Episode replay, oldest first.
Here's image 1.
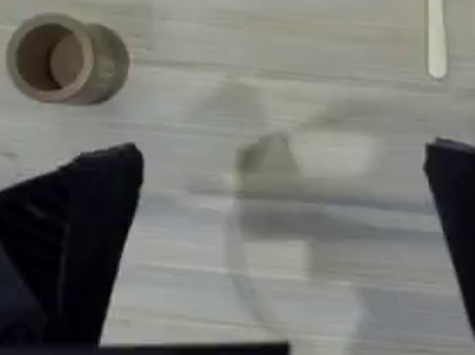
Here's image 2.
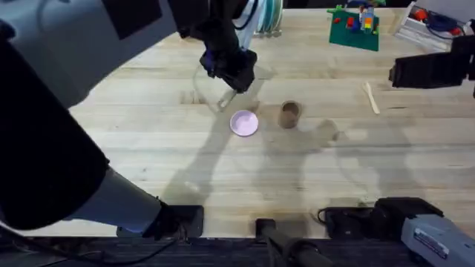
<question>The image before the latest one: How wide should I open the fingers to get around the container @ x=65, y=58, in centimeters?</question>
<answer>~5.5 cm</answer>
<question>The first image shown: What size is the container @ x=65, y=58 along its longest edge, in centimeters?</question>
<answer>~8.1 cm</answer>
